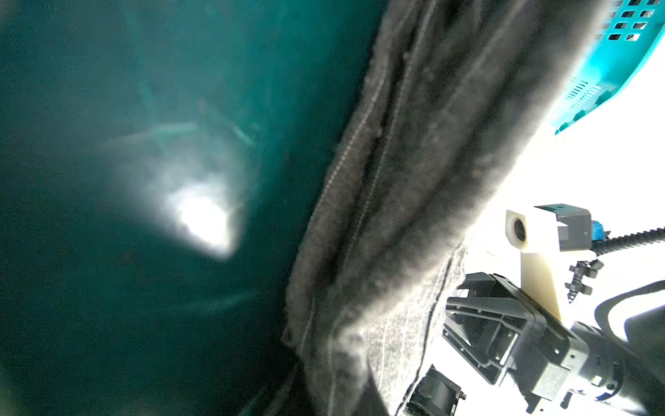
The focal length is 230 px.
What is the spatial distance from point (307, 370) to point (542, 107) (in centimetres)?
7.8

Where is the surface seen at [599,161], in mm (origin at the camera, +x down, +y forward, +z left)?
(-79, 478, -556)

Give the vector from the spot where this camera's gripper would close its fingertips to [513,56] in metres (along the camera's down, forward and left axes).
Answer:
(-0.078, -0.048, -0.037)

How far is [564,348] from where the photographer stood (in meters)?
0.189

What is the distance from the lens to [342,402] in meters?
0.059

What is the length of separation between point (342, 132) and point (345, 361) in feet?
0.168

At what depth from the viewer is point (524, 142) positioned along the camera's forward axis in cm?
4.6

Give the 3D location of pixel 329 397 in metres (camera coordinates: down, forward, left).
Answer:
(0.047, 0.060, 0.000)

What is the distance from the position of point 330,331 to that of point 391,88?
55 millimetres

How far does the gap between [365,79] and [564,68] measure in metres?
0.037

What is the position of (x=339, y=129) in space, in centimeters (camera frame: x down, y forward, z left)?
(-1.6, 5.3, -0.2)

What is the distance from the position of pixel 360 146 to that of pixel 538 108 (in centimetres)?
3.5

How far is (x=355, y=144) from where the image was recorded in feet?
0.176

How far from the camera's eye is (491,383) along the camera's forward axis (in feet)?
0.639

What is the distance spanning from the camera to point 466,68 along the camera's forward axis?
0.048 m

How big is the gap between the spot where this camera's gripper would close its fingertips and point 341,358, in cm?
4.1

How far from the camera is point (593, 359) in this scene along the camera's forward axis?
19.9 cm

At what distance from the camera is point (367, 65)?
49mm

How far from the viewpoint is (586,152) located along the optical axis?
0.482m
